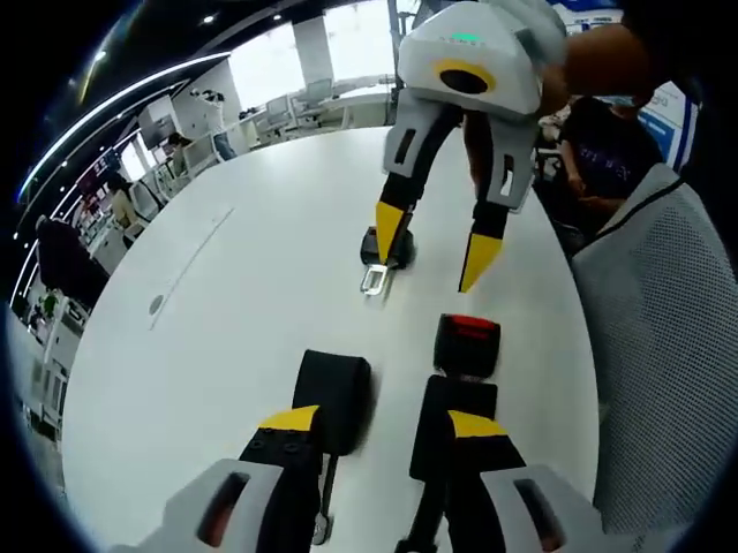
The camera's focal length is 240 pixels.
From the lens, the spot at pixel (298, 226) is about 0.325 meters away.
Between the spot at pixel (520, 258) and the spot at pixel (271, 248), the object deeper in the scene is the spot at pixel (271, 248).
The spot at pixel (324, 319) has a depth from the camera of 0.229 meters.
In terms of distance to the camera, between the spot at pixel (263, 127) and the spot at pixel (339, 410) the larger belongs to the spot at pixel (263, 127).
By my estimate, the spot at pixel (359, 441) is 0.161 meters from the camera.
A string stretched from the spot at pixel (359, 441) to the spot at pixel (271, 248) would measure 0.259 meters.
